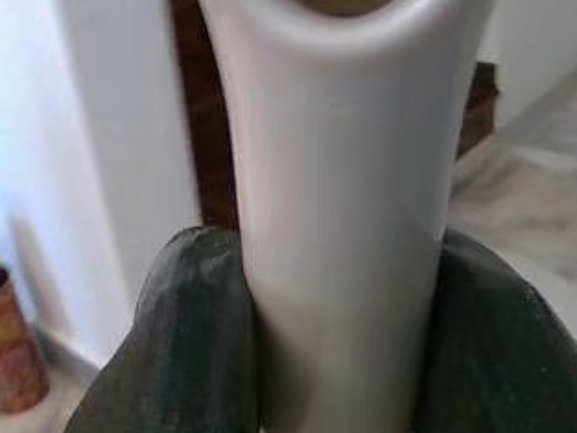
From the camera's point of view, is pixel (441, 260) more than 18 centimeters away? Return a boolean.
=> false
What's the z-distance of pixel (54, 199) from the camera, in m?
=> I'd say 0.960 meters.
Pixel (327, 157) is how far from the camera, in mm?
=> Around 65 millimeters.
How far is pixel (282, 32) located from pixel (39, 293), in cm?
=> Straight line: 116.2 centimeters.
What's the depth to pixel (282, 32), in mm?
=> Pixel (282, 32) sits about 60 millimeters away.
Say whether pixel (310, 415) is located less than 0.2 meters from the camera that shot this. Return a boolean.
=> true
